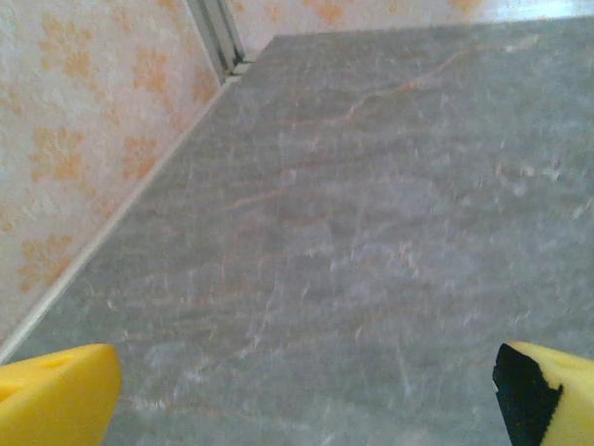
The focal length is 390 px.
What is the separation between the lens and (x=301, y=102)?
1.191 ft

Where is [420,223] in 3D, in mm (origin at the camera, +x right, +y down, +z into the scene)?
(76, 0, 238)

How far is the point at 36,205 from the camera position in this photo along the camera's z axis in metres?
0.324

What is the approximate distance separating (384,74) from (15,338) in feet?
1.187

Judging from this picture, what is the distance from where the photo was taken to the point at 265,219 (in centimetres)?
27.2

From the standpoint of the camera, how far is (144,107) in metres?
0.415

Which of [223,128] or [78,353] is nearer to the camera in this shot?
[78,353]

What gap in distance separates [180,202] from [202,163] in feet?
0.155

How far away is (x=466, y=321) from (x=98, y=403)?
0.167m

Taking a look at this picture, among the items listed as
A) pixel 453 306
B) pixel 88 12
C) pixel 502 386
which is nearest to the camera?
pixel 502 386

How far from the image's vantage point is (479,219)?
0.230 meters

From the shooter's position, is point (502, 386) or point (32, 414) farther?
point (502, 386)

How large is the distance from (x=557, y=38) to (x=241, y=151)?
0.297 meters

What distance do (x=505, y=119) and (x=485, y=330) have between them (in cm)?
17.3

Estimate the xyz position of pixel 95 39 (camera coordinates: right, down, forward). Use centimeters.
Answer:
(-18.6, -16.9, 35.3)

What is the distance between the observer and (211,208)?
292 millimetres

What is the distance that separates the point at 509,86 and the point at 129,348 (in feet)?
1.102

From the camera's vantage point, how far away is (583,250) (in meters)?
0.202

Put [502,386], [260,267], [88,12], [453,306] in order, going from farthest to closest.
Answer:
[88,12], [260,267], [453,306], [502,386]

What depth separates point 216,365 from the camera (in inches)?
8.15

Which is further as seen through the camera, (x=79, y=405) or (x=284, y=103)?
(x=284, y=103)

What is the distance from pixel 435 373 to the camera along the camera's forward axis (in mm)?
179

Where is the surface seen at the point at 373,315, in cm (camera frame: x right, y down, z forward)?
(4.1, 4.9, 20.5)
